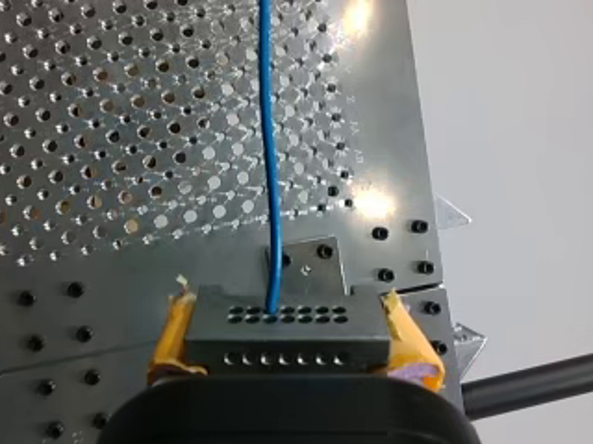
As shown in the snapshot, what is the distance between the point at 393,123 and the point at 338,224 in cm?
8.1

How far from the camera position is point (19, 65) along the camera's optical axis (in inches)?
13.94

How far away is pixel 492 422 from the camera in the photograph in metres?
0.456

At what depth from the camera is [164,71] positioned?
14.63 inches

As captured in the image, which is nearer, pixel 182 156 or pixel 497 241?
pixel 182 156

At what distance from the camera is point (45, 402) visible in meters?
0.364

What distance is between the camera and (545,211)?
0.456 meters

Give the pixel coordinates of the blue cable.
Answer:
[271, 139]

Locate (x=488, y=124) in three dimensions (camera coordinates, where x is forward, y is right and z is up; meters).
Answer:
(0.441, 0.148, 0.075)

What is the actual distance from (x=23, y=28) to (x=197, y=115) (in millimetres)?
120

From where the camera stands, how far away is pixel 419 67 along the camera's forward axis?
16.80 inches

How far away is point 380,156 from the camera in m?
0.396

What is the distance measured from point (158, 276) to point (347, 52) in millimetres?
200

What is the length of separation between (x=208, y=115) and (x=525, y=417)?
34.9 cm

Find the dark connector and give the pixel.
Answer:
(288, 324)

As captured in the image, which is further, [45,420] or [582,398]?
[582,398]

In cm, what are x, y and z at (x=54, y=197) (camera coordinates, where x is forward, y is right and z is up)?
(36.0, -15.7, 1.6)

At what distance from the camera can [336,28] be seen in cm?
38.6
